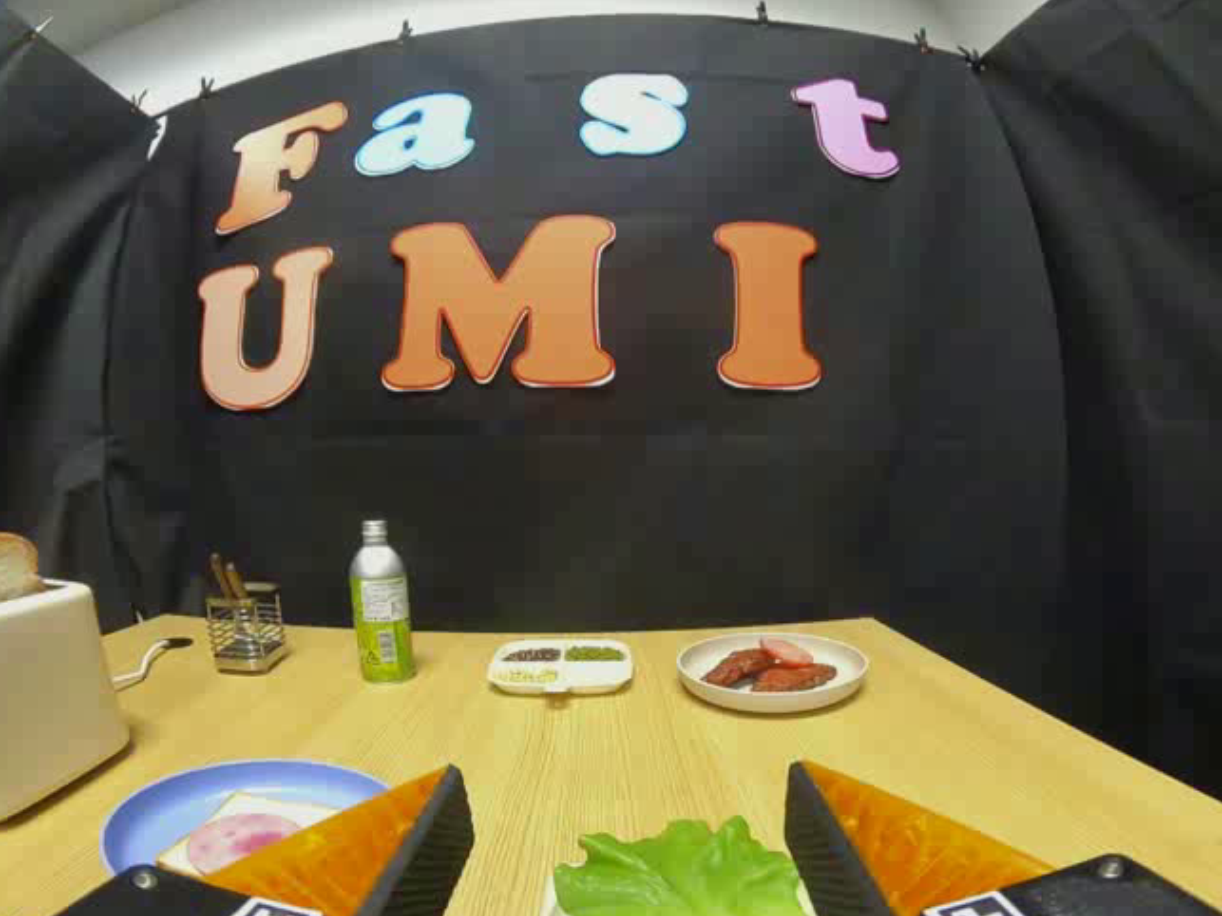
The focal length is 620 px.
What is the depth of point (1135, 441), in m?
0.699
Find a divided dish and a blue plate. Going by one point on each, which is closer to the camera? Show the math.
Divided dish: at (561, 666), depth ≈ 67.6 cm
Blue plate: at (160, 814), depth ≈ 26.3 cm
Compare the depths: 26.3 < 67.6
Answer: blue plate
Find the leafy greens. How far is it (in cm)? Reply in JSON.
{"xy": [696, 905], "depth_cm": 23.0}
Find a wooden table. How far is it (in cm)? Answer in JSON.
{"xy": [616, 744], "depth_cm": 50.5}
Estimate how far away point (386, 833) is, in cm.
10.6
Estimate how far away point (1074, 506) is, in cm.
80.3
